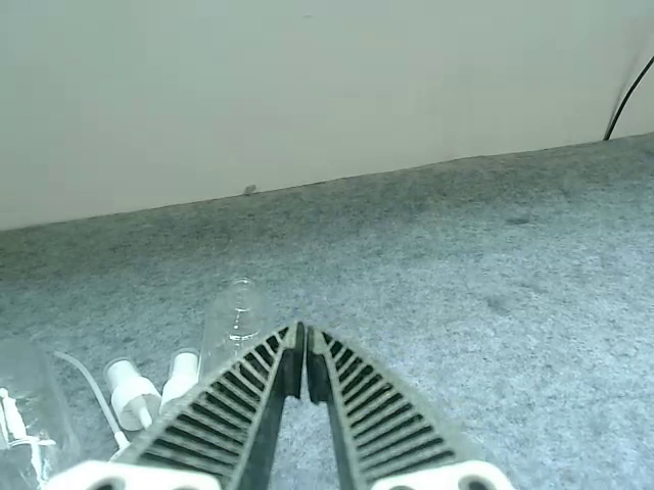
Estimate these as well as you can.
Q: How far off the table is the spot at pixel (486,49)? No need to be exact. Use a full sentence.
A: The spot at pixel (486,49) is 0.11 m above the table.
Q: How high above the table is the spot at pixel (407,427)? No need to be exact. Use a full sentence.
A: Measured up from the table, the spot at pixel (407,427) is at 0.13 m.
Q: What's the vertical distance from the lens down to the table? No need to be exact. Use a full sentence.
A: The camera is 0.21 m above the table.
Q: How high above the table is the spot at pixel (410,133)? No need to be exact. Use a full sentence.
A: Measured up from the table, the spot at pixel (410,133) is at 0.04 m.
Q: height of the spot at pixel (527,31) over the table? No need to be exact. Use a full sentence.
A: Relative to the table, the height of the spot at pixel (527,31) is 0.12 m.
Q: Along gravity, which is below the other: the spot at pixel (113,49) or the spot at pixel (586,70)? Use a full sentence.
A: Of the spot at pixel (113,49) and the spot at pixel (586,70), the spot at pixel (586,70) is lower.
